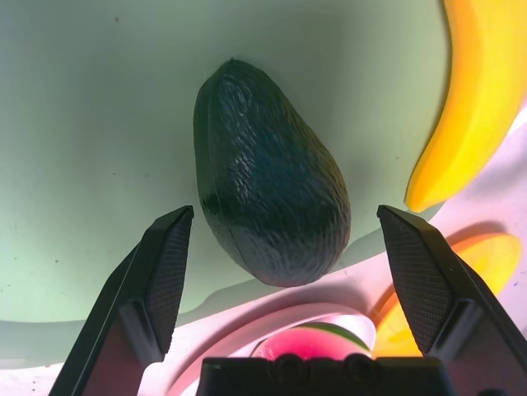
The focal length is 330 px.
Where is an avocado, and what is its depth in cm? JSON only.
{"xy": [263, 165], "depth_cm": 11.1}
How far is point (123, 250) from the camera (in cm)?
15.6
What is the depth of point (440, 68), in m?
0.17
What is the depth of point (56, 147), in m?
0.12
